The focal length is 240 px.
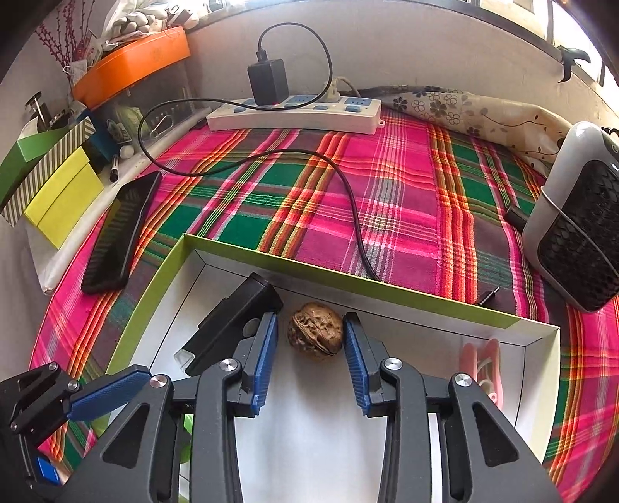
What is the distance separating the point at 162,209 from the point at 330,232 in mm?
179

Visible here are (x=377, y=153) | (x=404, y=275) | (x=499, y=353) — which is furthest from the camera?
(x=377, y=153)

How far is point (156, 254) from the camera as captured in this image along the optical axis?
0.590 ft

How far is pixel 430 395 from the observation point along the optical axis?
0.199ft

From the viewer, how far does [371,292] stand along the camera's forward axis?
112 millimetres

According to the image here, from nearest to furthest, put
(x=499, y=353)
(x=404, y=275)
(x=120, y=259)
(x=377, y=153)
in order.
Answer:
(x=499, y=353)
(x=404, y=275)
(x=120, y=259)
(x=377, y=153)

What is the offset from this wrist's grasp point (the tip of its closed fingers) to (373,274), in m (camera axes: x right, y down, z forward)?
(0.040, -0.027, 0.016)

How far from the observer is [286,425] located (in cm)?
10.2

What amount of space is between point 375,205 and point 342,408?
14.7 centimetres

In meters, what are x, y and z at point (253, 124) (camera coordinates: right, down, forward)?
(-0.077, -0.190, 0.290)

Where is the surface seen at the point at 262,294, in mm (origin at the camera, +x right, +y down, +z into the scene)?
(-23, 18, 121)

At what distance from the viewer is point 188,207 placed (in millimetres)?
208

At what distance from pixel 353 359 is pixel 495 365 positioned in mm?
82

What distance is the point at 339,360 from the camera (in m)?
0.12

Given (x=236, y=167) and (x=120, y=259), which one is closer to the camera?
(x=120, y=259)

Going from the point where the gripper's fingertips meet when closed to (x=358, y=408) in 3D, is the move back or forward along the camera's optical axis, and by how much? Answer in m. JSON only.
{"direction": "back", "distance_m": 0.025}

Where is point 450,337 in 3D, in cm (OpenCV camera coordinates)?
(8.2, 4.5, 11.5)

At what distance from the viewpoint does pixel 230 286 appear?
152 millimetres

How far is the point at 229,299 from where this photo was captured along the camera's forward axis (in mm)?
117

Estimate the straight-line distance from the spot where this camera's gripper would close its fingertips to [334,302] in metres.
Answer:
0.02

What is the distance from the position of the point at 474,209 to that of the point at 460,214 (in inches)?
0.97

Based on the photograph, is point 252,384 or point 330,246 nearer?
point 252,384

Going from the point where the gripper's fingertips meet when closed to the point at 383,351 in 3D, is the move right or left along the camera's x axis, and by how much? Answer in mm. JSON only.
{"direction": "right", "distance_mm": 29}

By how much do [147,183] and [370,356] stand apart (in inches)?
11.51

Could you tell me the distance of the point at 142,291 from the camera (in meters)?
0.16

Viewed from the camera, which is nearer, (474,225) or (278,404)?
(278,404)

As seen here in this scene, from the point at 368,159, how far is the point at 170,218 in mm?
204
